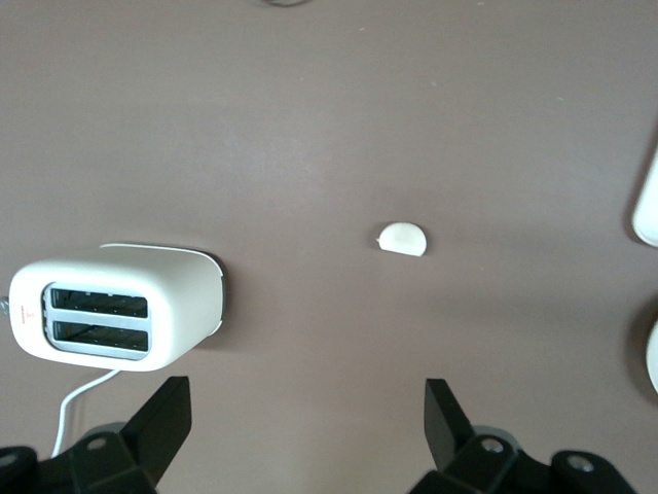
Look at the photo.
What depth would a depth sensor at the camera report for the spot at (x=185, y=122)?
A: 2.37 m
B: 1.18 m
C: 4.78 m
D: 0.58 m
D
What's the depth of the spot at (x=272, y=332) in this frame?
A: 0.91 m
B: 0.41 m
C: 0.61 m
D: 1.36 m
C
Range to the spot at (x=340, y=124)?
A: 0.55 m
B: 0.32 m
A
